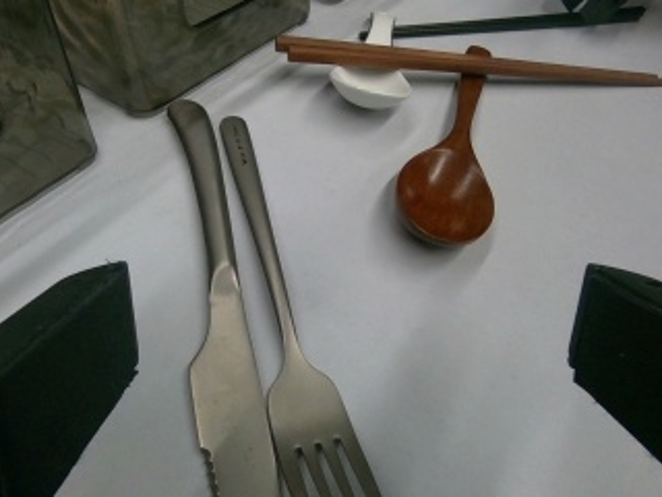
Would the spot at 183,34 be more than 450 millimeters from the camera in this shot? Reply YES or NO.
NO.

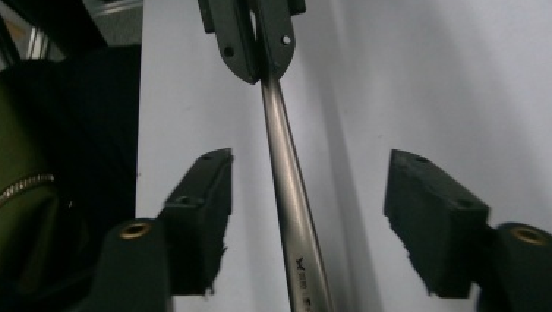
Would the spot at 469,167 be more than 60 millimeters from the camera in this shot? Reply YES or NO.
YES.

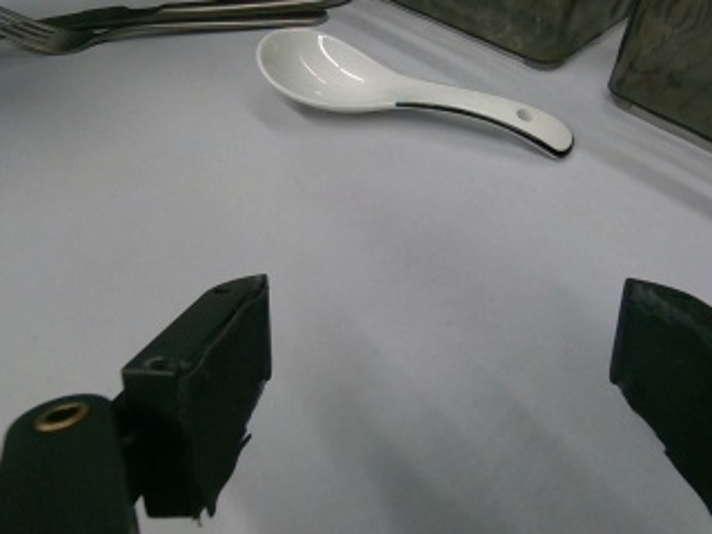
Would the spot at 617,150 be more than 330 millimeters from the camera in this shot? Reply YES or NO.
NO.

